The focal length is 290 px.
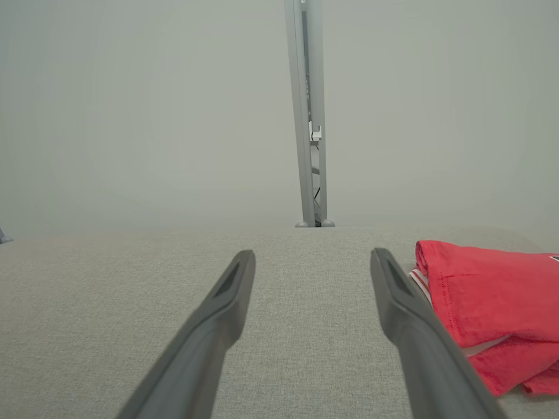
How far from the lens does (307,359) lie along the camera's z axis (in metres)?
0.256

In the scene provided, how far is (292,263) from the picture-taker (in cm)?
40.6

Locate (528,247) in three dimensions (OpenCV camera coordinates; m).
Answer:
(0.385, 0.057, 0.398)

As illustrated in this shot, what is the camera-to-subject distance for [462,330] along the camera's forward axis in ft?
0.740

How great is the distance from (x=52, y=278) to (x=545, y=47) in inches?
41.32

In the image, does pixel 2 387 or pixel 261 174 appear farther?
pixel 261 174

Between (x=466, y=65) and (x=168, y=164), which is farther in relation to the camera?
(x=168, y=164)

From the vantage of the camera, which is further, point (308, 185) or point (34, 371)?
point (308, 185)

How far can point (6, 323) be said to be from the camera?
0.367 meters

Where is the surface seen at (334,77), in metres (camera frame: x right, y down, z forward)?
(0.131, -0.314, 0.695)

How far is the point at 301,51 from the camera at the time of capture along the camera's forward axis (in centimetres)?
68.7

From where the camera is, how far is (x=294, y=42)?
2.233 ft

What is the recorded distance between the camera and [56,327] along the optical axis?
34.6 centimetres

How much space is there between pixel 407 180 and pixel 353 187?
14.7 cm

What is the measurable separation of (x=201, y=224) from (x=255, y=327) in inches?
24.37

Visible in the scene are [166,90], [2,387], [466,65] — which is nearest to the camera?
[2,387]

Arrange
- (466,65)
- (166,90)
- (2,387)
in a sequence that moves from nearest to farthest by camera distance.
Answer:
(2,387) → (466,65) → (166,90)

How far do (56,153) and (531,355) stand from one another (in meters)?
1.067

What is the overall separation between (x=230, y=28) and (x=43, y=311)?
2.122ft

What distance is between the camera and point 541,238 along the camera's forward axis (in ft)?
2.419

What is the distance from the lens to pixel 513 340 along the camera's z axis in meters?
0.213

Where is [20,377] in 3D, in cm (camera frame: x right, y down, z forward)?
(-25.9, 16.8, 28.7)

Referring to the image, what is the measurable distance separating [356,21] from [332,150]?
0.935ft
